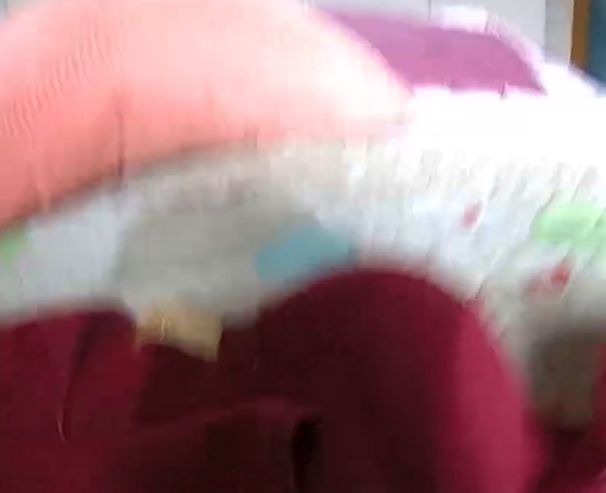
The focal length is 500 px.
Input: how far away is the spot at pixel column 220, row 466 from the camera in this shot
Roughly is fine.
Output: 15 cm
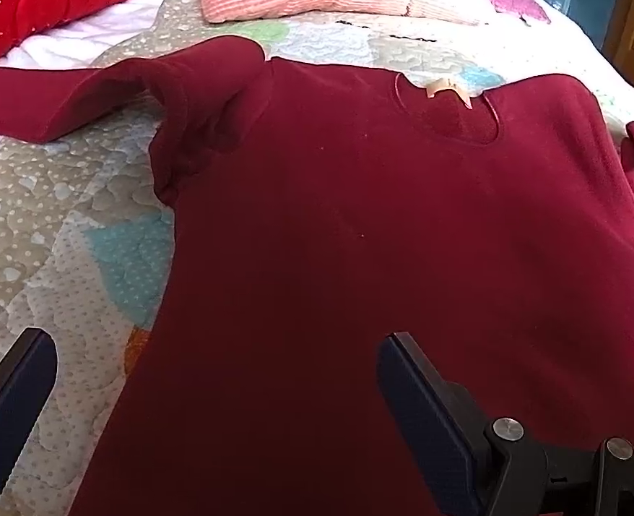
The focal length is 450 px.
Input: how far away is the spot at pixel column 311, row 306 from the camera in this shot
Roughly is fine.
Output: 20 cm
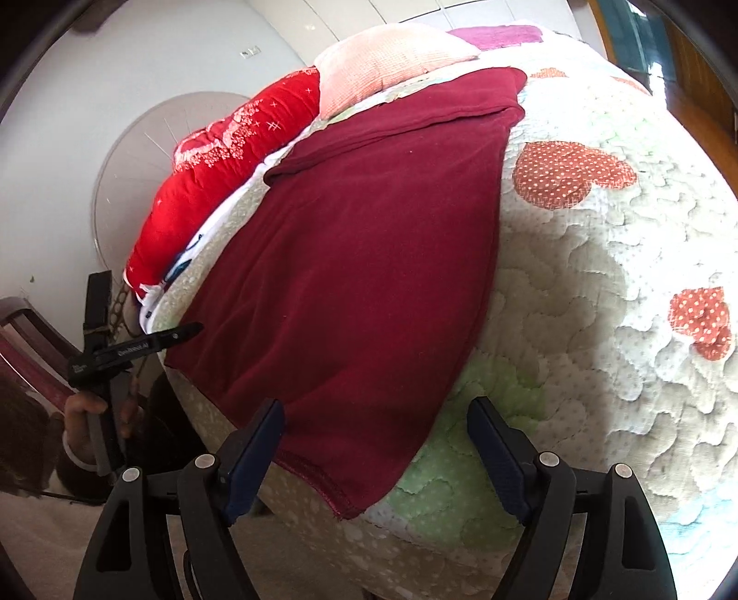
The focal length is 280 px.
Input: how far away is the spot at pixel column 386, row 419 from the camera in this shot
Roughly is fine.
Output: 12 cm
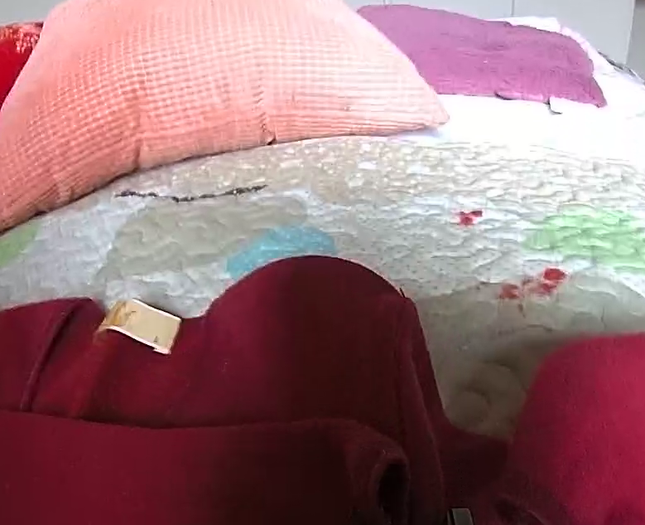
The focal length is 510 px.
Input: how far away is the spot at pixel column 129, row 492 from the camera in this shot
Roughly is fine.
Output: 15 cm
